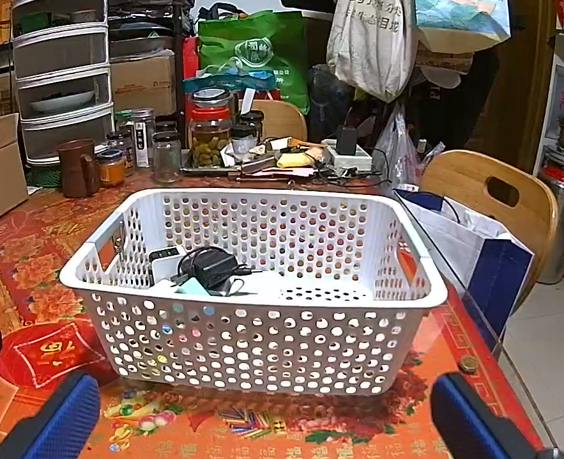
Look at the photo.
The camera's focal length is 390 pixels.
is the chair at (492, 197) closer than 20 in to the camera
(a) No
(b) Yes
a
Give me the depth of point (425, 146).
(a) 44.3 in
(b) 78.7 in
a
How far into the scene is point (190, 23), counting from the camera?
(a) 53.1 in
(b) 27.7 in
a
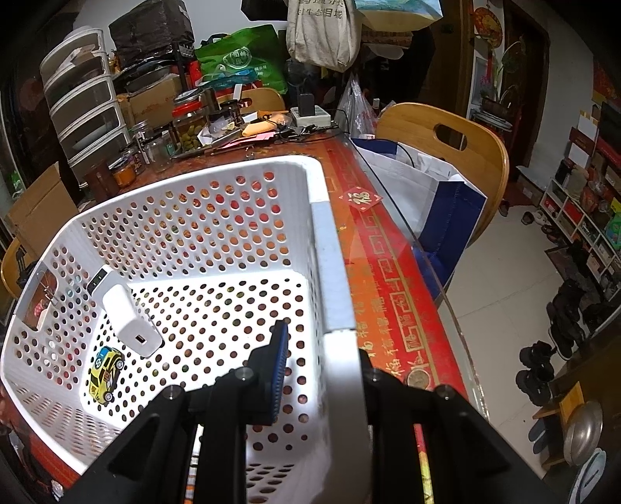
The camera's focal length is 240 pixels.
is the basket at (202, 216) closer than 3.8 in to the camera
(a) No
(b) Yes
a
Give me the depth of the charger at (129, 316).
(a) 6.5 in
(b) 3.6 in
a
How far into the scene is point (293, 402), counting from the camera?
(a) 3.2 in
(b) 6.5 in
b
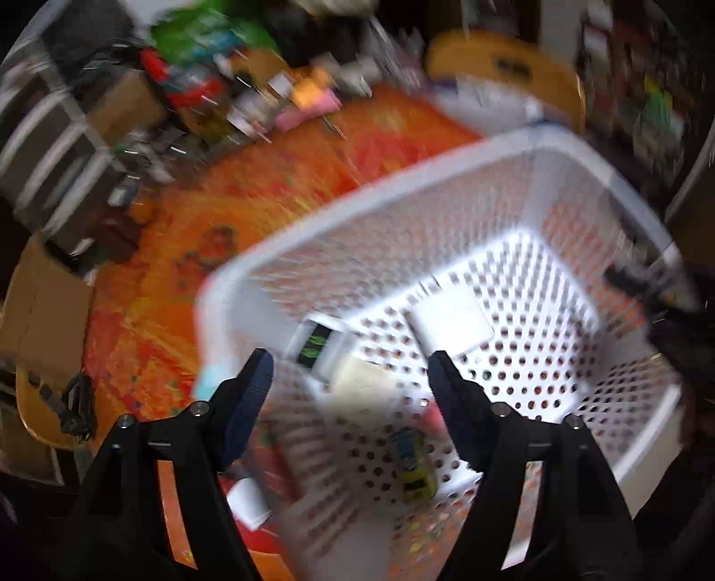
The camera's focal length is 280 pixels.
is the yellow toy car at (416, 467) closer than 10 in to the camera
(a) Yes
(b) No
a
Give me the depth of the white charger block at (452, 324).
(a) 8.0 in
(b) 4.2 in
a
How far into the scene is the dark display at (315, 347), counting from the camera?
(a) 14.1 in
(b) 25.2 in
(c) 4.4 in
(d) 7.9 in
d
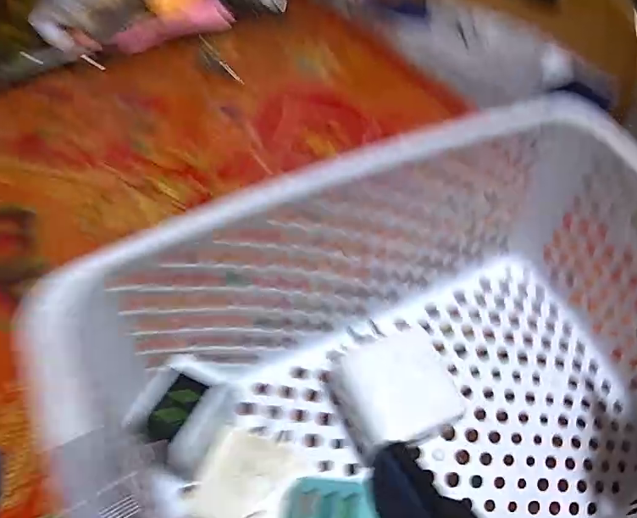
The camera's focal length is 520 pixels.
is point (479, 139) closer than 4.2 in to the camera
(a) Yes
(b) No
b
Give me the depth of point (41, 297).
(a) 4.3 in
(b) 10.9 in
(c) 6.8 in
c
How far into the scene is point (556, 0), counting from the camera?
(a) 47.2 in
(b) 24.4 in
b
